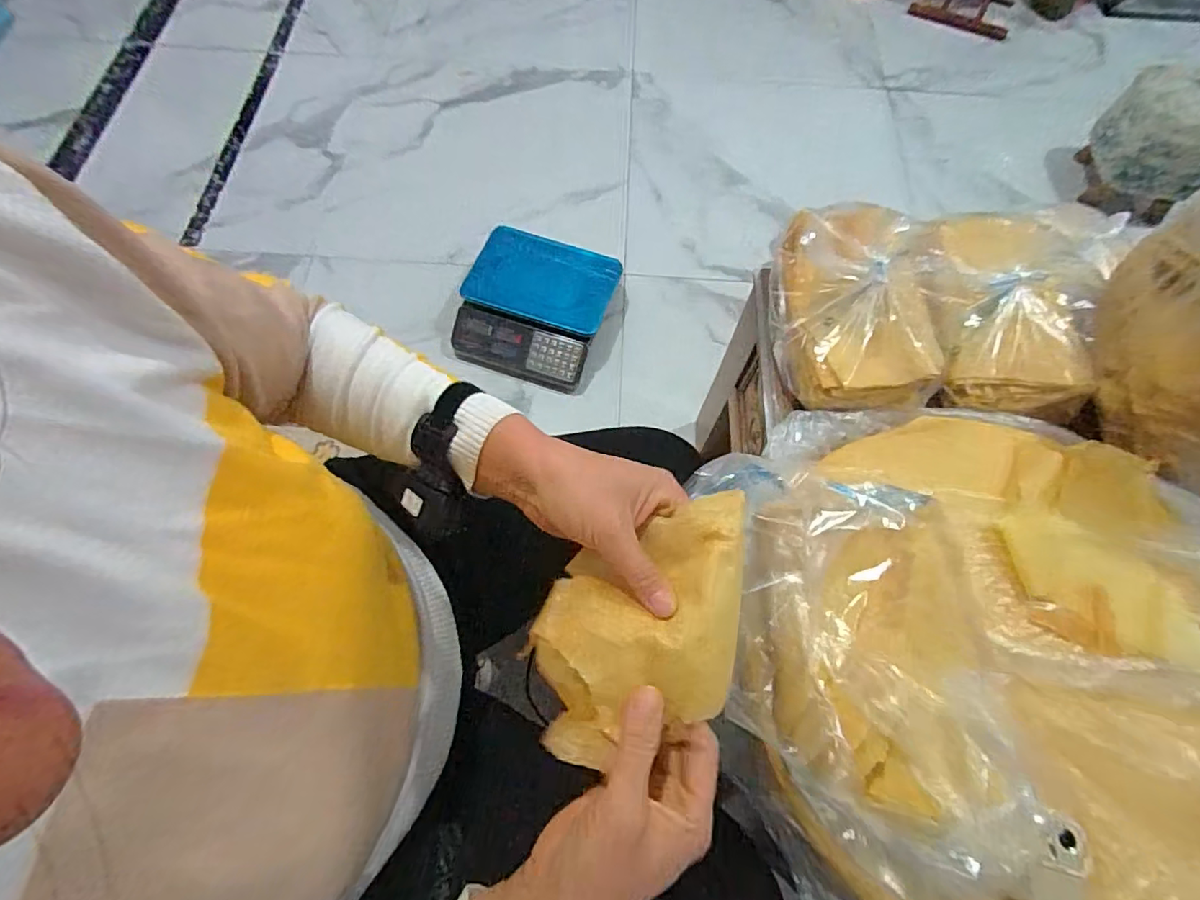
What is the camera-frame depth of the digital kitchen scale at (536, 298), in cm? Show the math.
Edge pixels: (461, 282), (600, 328)
Physical size across the line of sight ≈ 34.2 cm
Size in pixels = sqrt((600 - 461)^2 + (328 - 282)^2) = 146 px
Focal length ≈ 550 px
Depth = focal length * physical size / size in pixels = 550 * 34.2 / 146 = 128.8 cm
